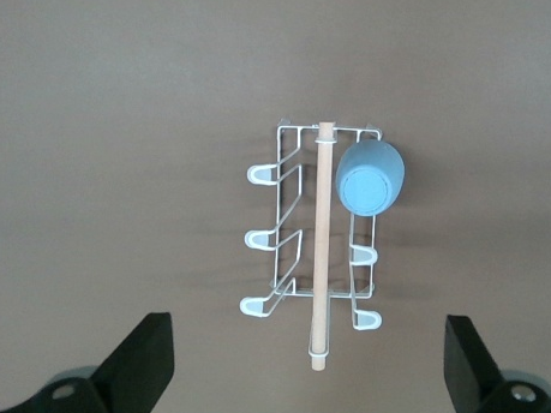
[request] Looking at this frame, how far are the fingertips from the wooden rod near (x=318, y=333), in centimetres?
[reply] The wooden rod near (x=318, y=333) sits 31.5 centimetres from the gripper's fingertips.
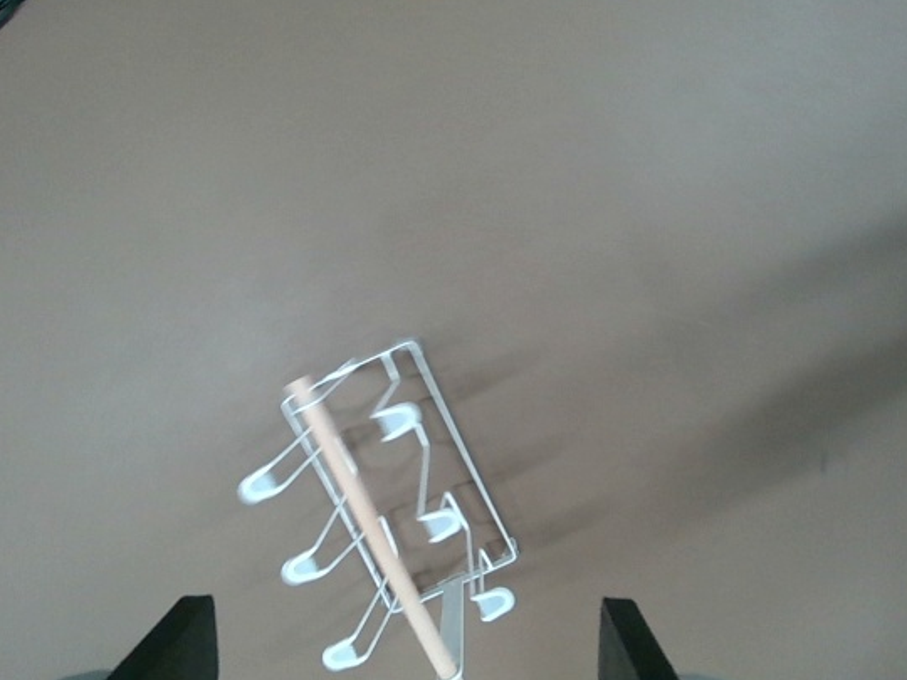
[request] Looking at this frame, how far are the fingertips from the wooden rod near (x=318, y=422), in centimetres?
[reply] The wooden rod near (x=318, y=422) sits 27.4 centimetres from the gripper's fingertips.
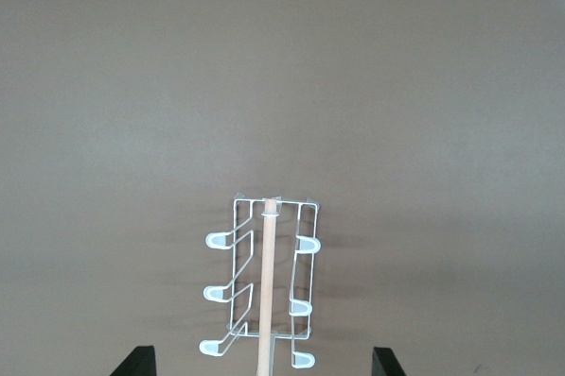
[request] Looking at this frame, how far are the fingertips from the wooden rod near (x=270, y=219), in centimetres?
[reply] The wooden rod near (x=270, y=219) sits 26.3 centimetres from the gripper's fingertips.
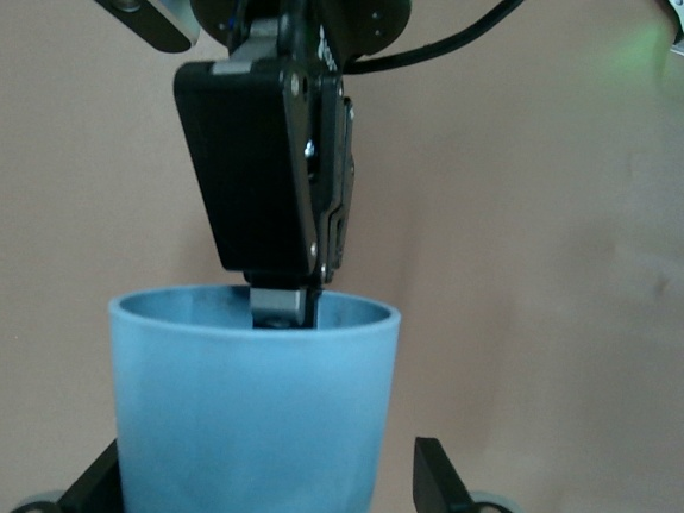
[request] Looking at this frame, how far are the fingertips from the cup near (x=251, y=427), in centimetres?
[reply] The cup near (x=251, y=427) sits 6.4 centimetres from the gripper's fingertips.
